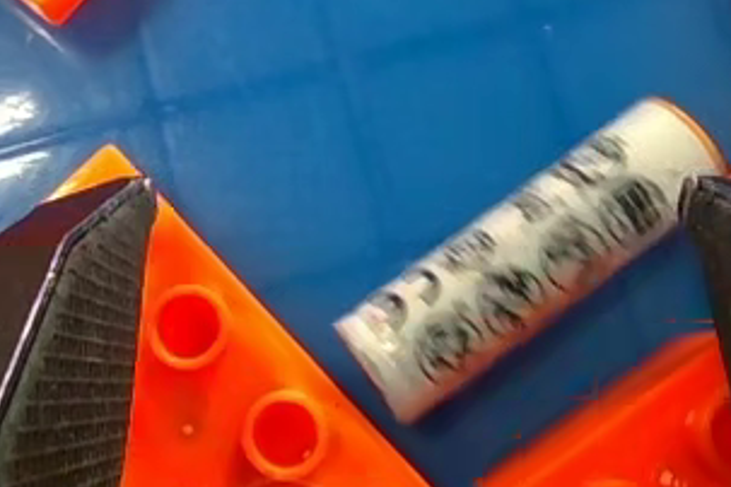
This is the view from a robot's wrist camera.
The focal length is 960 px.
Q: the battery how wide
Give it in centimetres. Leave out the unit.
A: 1.4
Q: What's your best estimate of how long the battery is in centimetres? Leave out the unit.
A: 5.1
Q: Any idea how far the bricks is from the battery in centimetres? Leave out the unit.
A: 4.1
